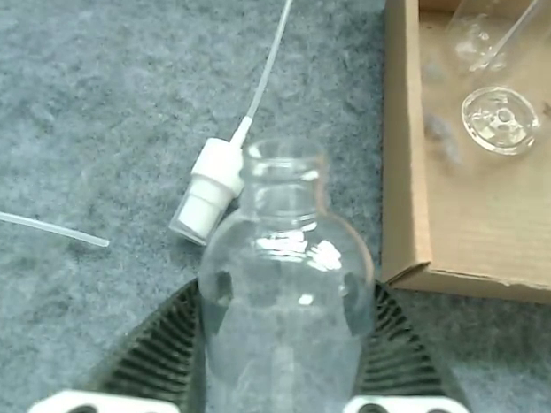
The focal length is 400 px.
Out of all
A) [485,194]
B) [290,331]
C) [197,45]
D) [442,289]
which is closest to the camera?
[290,331]

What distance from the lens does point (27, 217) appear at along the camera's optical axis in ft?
0.56

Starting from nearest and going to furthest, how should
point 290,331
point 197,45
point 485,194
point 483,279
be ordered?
point 290,331
point 483,279
point 485,194
point 197,45

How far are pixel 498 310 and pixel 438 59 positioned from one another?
12.3 cm

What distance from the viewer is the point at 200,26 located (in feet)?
0.68

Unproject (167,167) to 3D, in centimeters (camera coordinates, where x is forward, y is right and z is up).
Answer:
(18.1, -4.8, 1.8)

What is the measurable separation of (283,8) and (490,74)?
111mm

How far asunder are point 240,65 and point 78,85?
0.08 metres

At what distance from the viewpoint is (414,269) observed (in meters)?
0.13

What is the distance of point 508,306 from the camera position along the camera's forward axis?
0.16m

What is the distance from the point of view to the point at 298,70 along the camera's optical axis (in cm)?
20.0

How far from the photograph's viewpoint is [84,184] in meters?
0.18

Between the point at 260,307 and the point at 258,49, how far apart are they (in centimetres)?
14.7

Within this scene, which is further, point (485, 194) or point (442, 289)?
point (485, 194)

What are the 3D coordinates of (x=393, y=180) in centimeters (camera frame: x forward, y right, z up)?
(15.8, 4.7, 1.0)

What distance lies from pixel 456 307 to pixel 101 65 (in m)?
0.20

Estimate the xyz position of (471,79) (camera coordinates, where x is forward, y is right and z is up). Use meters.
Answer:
(0.196, 0.097, 0.063)

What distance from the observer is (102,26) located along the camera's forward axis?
0.21m

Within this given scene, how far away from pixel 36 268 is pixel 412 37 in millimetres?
176

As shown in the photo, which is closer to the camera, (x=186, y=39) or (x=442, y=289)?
(x=442, y=289)

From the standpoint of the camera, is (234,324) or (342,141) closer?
(234,324)

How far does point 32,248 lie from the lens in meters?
0.17

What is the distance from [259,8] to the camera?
21.3 cm
